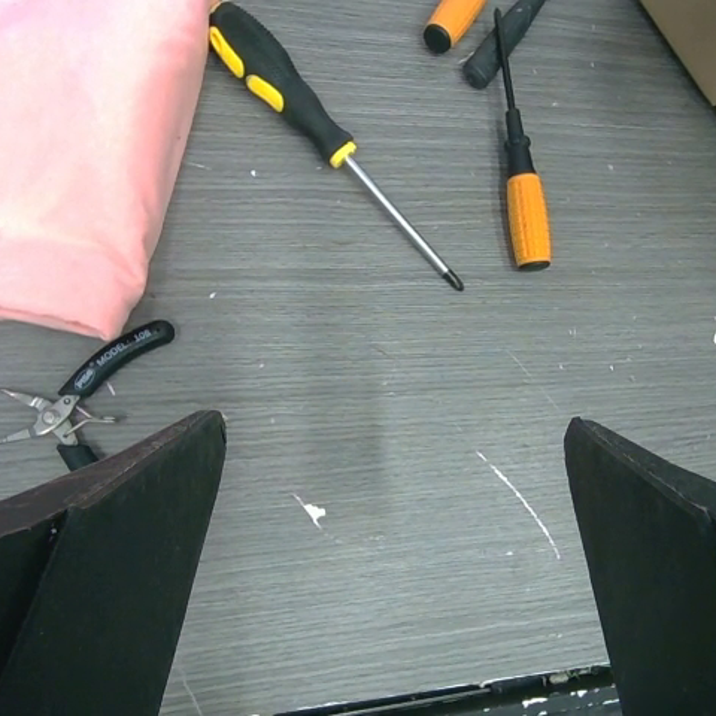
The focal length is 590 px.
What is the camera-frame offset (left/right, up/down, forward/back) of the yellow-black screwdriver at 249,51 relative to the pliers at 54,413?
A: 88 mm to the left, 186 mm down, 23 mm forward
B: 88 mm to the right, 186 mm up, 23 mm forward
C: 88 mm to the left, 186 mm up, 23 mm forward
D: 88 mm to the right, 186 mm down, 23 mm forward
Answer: B
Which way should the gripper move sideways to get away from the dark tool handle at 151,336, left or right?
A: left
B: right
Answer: B
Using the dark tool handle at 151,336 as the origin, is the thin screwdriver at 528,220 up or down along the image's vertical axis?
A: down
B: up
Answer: B
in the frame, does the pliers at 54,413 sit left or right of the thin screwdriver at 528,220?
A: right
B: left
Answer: B
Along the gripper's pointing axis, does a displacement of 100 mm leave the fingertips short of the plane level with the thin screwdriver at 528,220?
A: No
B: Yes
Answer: B
